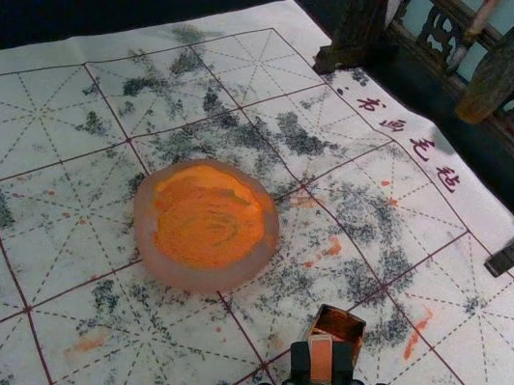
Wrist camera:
Of the two, the dish and the block, which is closest to the camera? Answer in a sentence.
=> In this photo, of the dish and the block, the one closer to the camera is the block.
Across, is the dish bigger than 5.6cm? (Y/N)
=> Y
What depth does the camera see the box at? (Unit: centimeters) Tell me briefly.
=> Measured from the camera, the box is 21.1cm away.
For the log: distance between the box at (347,322) and the dish at (193,279)? (Unit: centimeters) Tell me briefly.
=> Going straight from the box to the dish covers 9.5cm.
